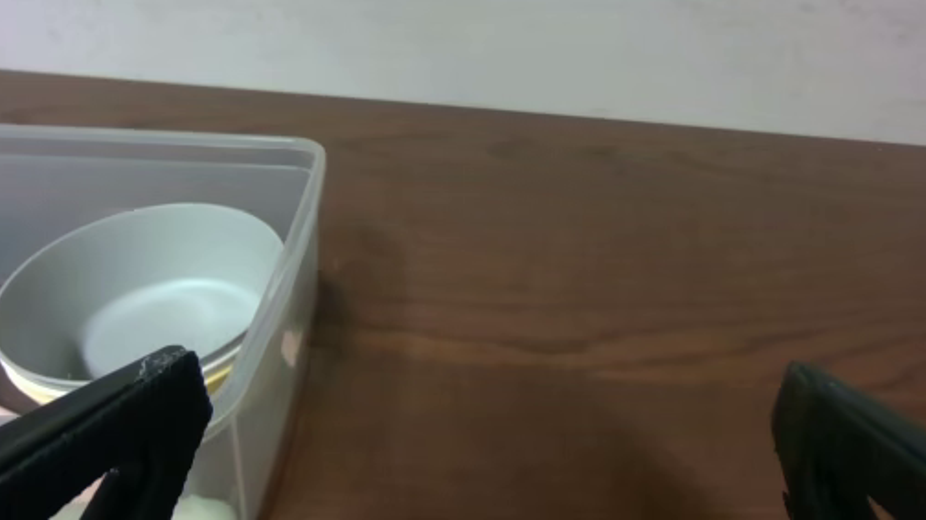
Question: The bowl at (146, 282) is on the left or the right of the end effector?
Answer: Left.

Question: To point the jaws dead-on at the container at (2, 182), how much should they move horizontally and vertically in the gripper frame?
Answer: Left by 259 millimetres, down by 59 millimetres.

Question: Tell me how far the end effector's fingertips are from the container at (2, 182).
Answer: 343 millimetres.

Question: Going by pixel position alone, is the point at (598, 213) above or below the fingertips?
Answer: Above.

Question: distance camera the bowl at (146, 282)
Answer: 306 millimetres.

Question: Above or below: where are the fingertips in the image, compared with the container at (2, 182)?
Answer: Below.

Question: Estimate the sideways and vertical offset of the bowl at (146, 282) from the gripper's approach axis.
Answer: Left by 174 millimetres, down by 101 millimetres.

